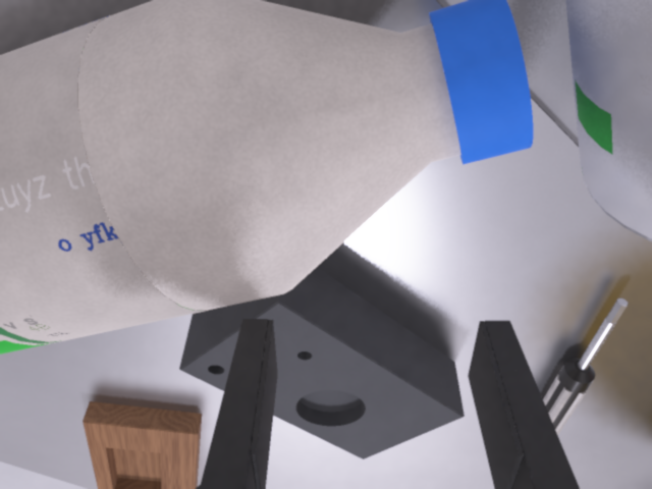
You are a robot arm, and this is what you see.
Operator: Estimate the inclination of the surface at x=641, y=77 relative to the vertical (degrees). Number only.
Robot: 31
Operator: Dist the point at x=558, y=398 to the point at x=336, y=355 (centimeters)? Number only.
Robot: 10.5
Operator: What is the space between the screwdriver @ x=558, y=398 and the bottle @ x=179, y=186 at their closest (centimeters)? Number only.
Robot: 10.6
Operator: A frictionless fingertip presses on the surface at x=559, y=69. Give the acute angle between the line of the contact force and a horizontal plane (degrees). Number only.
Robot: 90
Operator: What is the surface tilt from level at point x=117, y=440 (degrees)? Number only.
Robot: 0
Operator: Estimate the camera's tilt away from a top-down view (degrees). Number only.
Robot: 44
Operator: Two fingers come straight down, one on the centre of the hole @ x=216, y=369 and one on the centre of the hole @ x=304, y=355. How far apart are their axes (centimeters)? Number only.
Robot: 3.2
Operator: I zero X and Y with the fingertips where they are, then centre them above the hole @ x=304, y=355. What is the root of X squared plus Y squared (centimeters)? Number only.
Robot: 4.6
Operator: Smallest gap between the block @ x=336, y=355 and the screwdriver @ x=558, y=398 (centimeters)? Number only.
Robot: 4.1
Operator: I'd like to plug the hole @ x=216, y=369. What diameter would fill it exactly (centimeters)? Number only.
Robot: 0.6
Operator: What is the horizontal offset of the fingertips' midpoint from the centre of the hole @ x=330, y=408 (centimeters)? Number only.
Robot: 7.6
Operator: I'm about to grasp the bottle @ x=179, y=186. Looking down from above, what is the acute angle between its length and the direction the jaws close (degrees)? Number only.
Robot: 18
